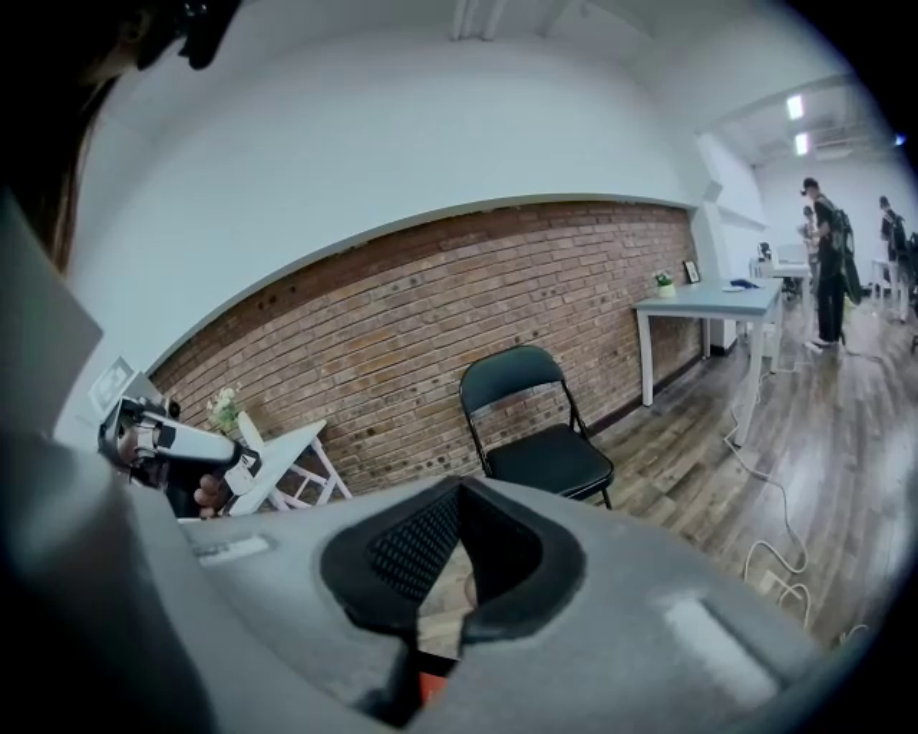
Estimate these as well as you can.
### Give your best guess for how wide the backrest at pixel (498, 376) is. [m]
around 0.166 m

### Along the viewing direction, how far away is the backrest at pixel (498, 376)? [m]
around 0.887 m

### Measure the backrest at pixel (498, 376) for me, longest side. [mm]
around 412 mm

